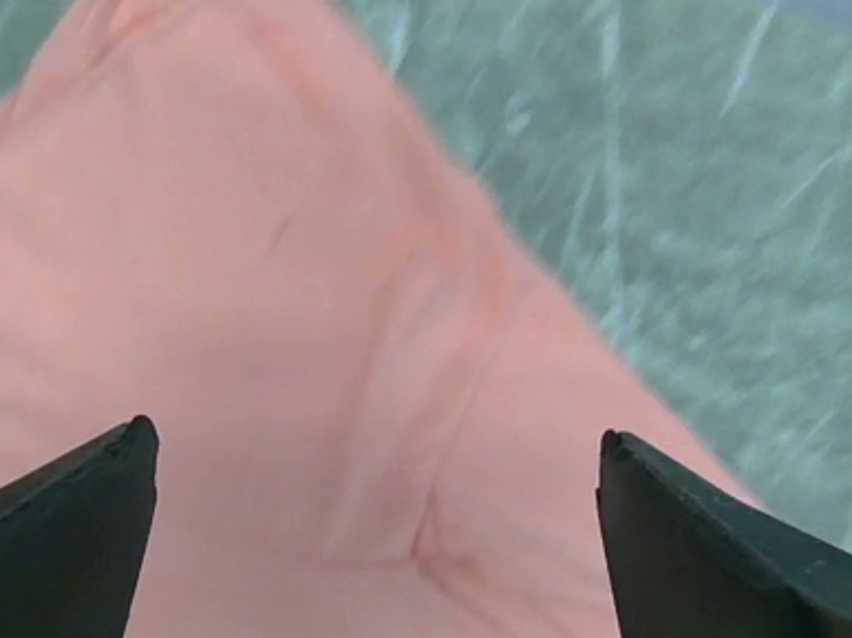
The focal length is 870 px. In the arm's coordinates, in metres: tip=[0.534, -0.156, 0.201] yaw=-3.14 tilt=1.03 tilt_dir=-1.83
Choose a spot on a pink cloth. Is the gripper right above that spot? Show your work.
Pink cloth: at (208, 228)
Spot straight below the gripper: (201, 432)
Error right in the picture ≈ -0.002 m
Error up in the picture ≈ 0.073 m
Picture right, in the arm's axes = (cos(yaw), sin(yaw)) = (cos(-3.14), sin(-3.14)) = (-1.000, -0.002)
Picture up, in the arm's axes = (-sin(yaw), cos(yaw)) = (0.002, -1.000)
Move = error right × picture right + error up × picture up = -0.002 × (-1.000, -0.002) + 0.073 × (0.002, -1.000) = (0.002, -0.073) m
Goal = tip + move = (0.534, -0.156) + (0.002, -0.073) = (0.536, -0.229) m
Length of the move = √(0.002² + (-0.073)²) = 0.073 m
Lined up (within 0.02 m)? 0.073 ≥ 0.02, so no
